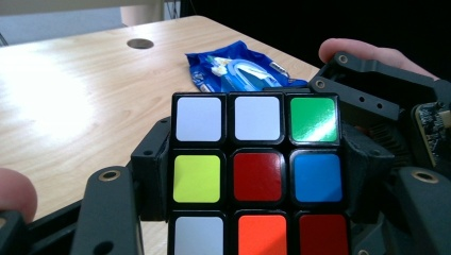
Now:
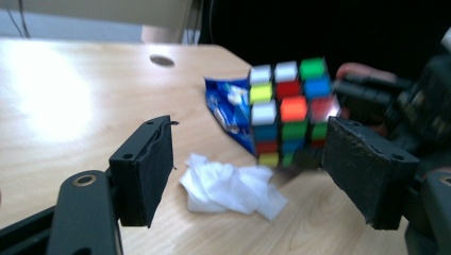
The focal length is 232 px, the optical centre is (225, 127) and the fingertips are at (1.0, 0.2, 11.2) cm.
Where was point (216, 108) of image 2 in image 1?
[202, 83]
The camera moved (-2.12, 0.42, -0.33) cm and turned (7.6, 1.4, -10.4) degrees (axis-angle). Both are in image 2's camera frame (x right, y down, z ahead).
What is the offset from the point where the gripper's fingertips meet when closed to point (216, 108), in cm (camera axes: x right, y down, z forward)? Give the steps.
In image 1: (202, 83)
Lens distortion: small
Without the rotation = (202, 83) rotated by (-7.6, -1.4, 10.4) degrees = (202, 110)
Disparity in x = 202 - 216 = -14 px
Pixels from centre = 202 - 225 = -23 px
Depth = (focal length * move right - pixels from centre * move ahead) / disparity = (232 * (-2.12) - (-23) * (-0.33)) / (-14) = (-491.84 - 7.59) / (-14) = -499.43 / (-14) = 35.7 cm
Right of the camera = (x - centre x) * depth / focal length = (216 - 225) * 35.7 / 232 = -1.4 cm
Down from the camera = (y - centre y) * depth / focal length = (108 - 127) * 35.7 / 232 = -2.9 cm
Offset = (right, down, depth) - fingertips = (-1.4, -2.9, 35.7) - (1.0, 0.2, 11.2) = (-2.4, -3.1, 24.5) cm
Is that point where the fingertips would close? no
